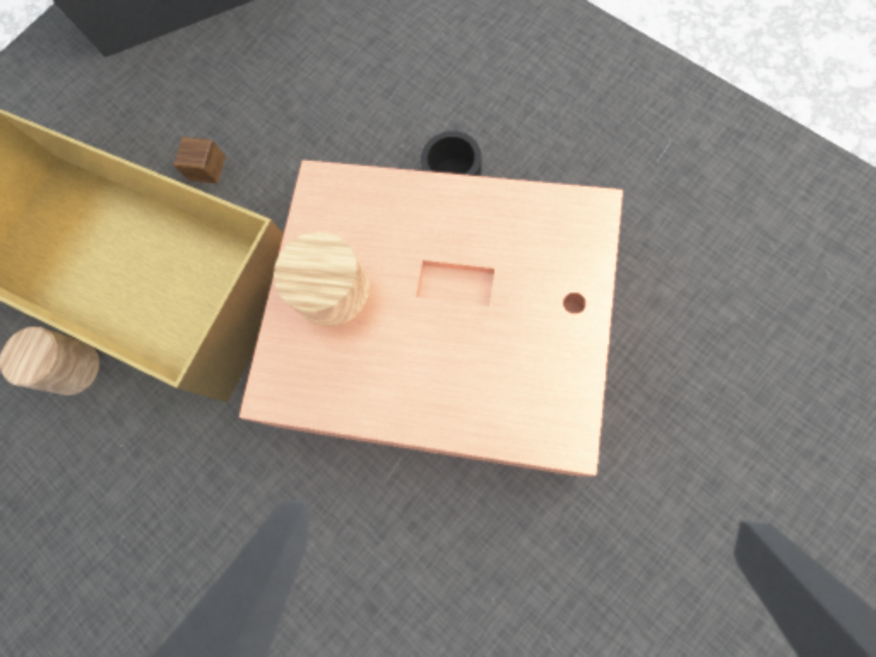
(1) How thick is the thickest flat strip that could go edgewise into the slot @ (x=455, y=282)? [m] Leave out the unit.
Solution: 0.02
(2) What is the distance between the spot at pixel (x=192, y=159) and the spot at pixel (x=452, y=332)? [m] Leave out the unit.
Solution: 0.25
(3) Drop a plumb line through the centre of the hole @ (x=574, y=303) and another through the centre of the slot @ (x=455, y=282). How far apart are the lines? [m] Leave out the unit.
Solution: 0.07
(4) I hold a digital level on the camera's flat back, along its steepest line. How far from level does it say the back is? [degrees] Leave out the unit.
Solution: 16
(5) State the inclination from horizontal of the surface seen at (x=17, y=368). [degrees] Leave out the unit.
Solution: 0
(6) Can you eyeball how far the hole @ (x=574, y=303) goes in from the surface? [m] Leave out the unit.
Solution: 0.02
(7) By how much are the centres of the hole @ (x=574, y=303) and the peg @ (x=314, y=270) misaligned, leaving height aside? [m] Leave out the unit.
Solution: 0.14
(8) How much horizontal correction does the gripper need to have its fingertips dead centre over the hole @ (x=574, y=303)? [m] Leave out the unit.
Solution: 0.11
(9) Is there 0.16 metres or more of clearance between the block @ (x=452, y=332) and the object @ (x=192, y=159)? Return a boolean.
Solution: false
